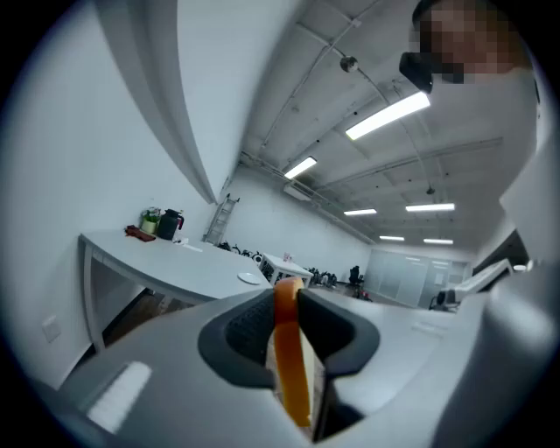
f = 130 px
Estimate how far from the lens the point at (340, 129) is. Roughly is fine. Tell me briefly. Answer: 2.1 m or so.
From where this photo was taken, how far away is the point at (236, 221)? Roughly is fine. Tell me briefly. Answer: 4.0 m from the camera.
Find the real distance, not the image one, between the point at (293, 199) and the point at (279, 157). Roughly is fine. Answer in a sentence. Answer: I get 1.8 m.
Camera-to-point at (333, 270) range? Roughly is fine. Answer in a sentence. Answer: That's 5.4 m.
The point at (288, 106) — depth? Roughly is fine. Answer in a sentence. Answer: The point at (288, 106) sits about 1.8 m away.
